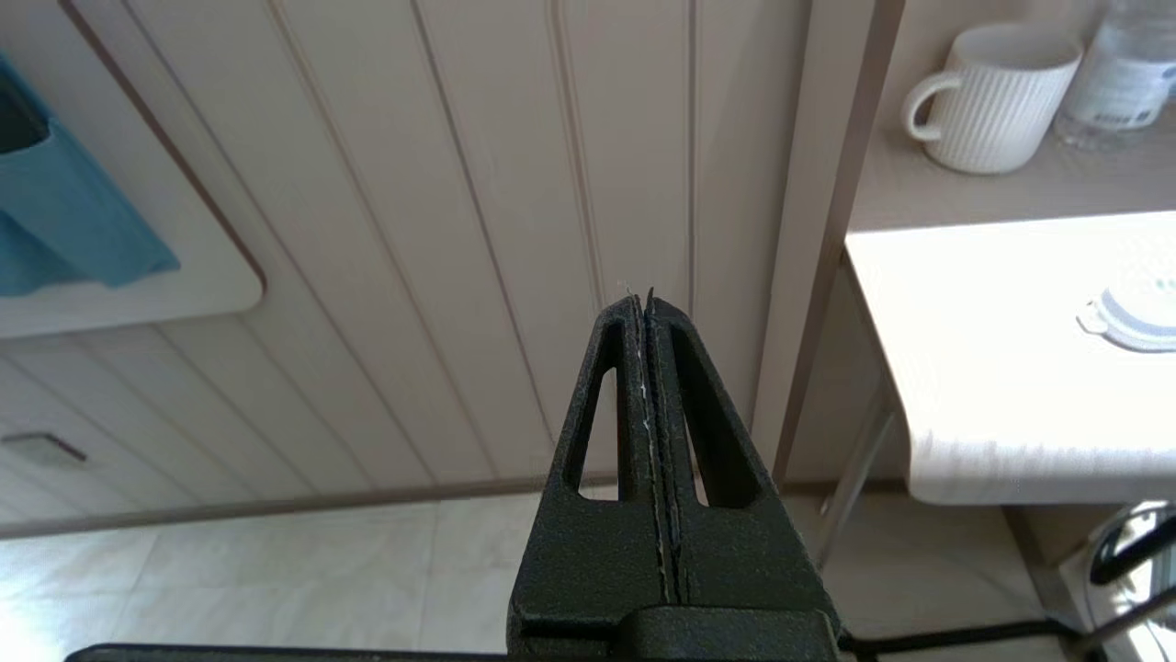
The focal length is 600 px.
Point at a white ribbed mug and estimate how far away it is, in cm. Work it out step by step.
Pixel: (1002, 81)
Edge pixels: (945, 69), (1050, 121)
Apparent size = √((1050 - 945)² + (121 - 69)²) = 117 px
True size ≈ 9.5 cm
Distance from the camera = focal length · true size / apparent size = 600 · 9.5 / 117 = 48.7 cm
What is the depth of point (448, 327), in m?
0.818
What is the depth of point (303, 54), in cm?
55.2
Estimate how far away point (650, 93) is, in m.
0.582
